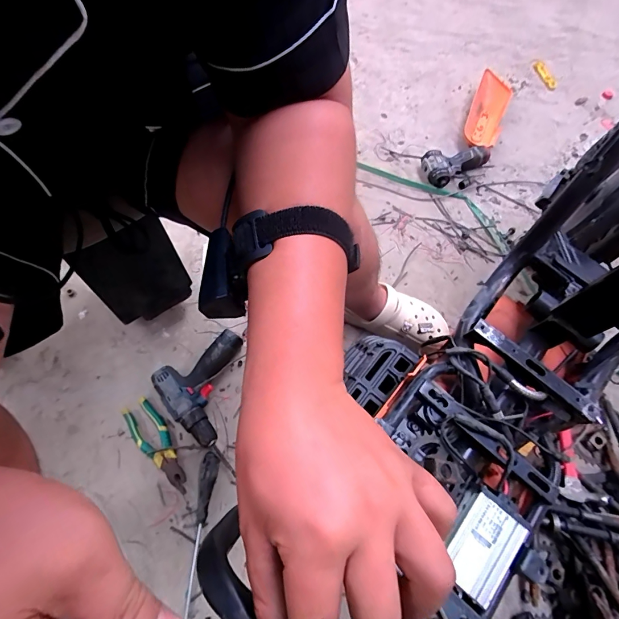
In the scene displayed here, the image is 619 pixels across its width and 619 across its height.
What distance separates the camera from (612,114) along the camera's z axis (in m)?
1.100

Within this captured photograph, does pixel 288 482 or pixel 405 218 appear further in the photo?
pixel 405 218

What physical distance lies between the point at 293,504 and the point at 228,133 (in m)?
0.297

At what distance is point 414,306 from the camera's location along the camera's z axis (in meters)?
0.784

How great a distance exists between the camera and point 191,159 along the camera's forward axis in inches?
13.81

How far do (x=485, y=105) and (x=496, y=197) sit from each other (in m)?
0.348

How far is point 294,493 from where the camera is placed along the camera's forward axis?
0.516 ft

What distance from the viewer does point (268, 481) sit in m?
0.165

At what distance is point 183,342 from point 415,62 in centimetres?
121.3

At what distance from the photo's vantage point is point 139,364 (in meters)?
0.771

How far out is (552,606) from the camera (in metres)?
0.621

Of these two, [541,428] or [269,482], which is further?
[541,428]

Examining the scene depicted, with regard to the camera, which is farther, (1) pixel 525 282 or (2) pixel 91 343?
(1) pixel 525 282

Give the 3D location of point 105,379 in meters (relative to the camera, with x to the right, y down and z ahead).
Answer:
(-0.427, 0.146, 0.761)

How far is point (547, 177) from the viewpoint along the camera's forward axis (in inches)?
40.21

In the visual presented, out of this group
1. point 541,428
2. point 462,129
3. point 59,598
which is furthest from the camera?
point 462,129

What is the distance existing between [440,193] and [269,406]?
0.971m

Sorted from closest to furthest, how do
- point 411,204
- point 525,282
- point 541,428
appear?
1. point 541,428
2. point 525,282
3. point 411,204

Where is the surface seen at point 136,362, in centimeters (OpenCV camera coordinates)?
(-37.0, 11.2, 77.6)

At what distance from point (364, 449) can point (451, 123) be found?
1206 millimetres

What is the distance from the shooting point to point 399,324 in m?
0.760

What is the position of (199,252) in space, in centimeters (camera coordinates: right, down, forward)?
(-27.1, -14.0, 89.9)

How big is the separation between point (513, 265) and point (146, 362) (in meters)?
0.717
